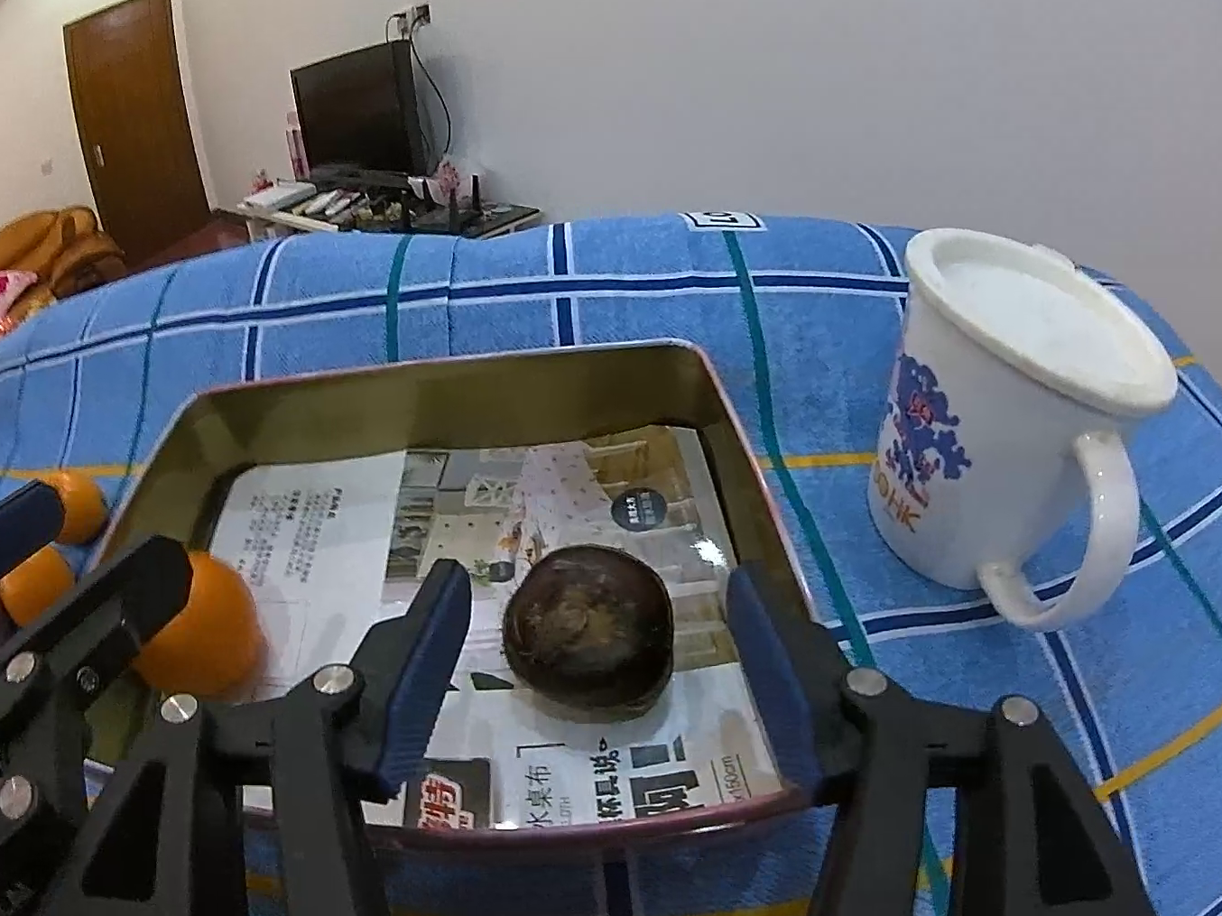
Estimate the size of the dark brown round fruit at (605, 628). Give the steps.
True span ≈ 4.3 cm
Opposite edges: (503, 619), (673, 635)
Apparent span = sqrt((673 - 503)^2 + (635 - 619)^2) = 171 px
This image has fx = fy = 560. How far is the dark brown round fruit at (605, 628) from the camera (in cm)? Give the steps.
Depth = focal length * true span / apparent span = 560 * 4.3 / 171 = 14.1 cm
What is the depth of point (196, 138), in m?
2.93
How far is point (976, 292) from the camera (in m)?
0.13
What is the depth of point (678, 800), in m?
0.11
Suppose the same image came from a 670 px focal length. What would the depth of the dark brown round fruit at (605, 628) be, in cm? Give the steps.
Depth = focal length * true span / apparent span = 670 * 4.3 / 171 = 16.8 cm
